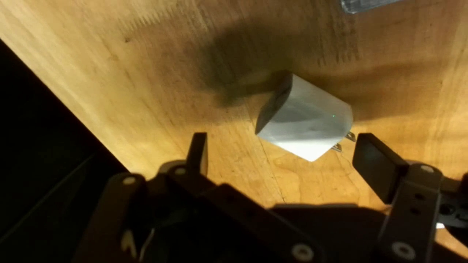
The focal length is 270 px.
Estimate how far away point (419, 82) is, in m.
0.155
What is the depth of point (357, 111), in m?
0.178
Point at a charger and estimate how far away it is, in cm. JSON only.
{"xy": [304, 121], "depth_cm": 15.1}
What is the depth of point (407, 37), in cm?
13.9
